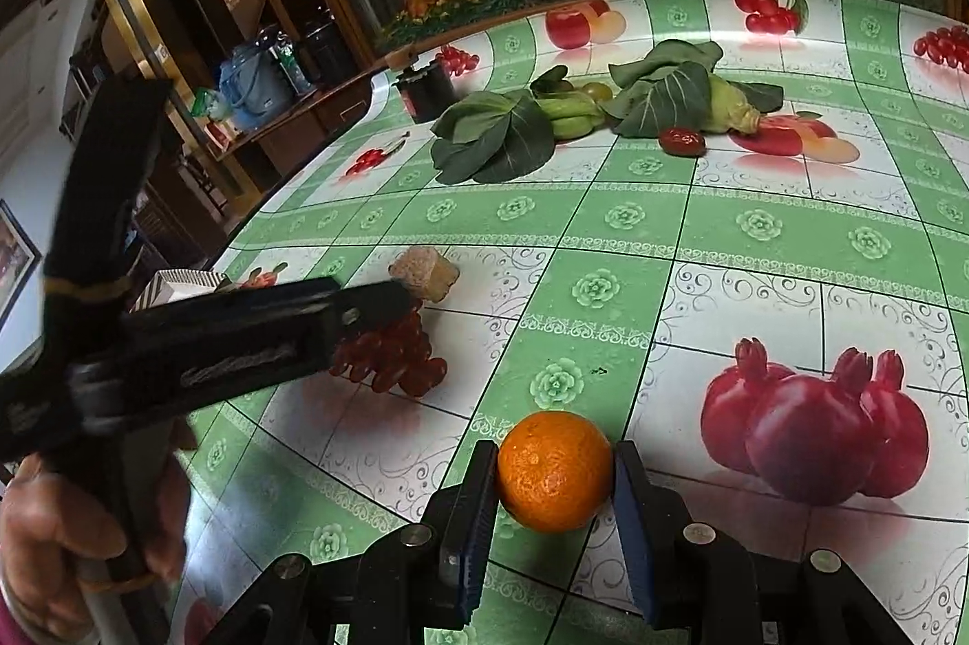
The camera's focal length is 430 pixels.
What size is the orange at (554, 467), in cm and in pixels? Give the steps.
Physical size ≈ 3.3 cm
Edge pixels: (554, 411), (554, 532)
Apparent size = 532 − 411 = 121 px
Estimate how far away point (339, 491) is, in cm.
16.0
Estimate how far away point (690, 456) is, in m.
0.131
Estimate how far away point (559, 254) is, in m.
0.205
